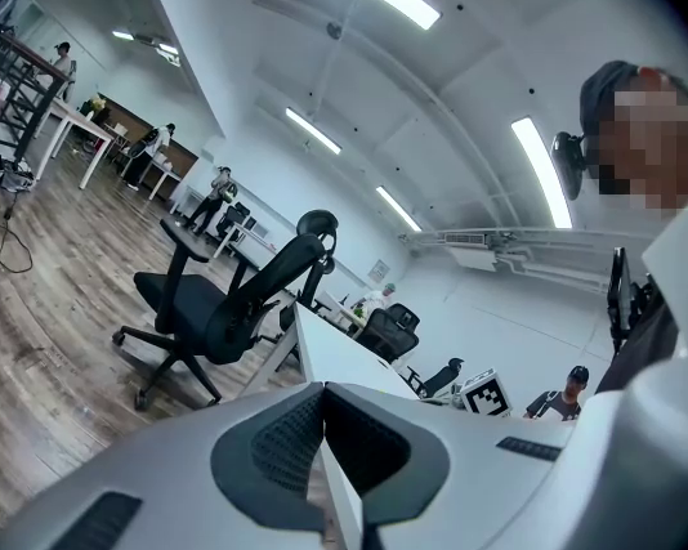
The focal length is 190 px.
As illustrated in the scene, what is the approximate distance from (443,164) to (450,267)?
7.274 ft

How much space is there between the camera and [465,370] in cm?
258.3

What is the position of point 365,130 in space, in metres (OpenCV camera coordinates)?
(0.435, -2.609, 3.128)

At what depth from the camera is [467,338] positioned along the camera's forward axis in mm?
2908

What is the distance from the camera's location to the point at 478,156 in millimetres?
2220

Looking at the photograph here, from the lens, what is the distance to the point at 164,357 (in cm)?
75.7

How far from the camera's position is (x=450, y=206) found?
3.481 meters

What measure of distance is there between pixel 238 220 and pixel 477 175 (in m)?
3.952

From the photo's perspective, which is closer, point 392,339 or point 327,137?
point 392,339

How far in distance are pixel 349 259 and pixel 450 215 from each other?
7.877 ft

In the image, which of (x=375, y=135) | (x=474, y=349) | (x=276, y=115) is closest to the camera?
(x=474, y=349)

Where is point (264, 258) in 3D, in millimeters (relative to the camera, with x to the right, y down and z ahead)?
(-1746, -386, 4092)

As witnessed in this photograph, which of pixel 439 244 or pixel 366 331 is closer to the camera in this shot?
pixel 366 331

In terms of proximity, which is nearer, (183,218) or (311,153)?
(183,218)

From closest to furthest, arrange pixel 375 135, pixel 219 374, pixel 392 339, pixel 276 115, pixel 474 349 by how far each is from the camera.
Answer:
pixel 219 374
pixel 392 339
pixel 474 349
pixel 375 135
pixel 276 115

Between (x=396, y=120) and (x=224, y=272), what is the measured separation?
11.769 feet

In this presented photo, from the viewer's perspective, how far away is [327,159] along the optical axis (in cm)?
412.6

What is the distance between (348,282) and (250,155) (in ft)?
12.435

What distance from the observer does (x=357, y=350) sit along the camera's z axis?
758mm

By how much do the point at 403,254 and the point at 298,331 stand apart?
16.225 feet

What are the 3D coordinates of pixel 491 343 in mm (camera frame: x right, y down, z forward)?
(2257, 994, 2539)

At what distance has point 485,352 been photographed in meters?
2.532

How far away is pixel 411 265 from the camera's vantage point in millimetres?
5235
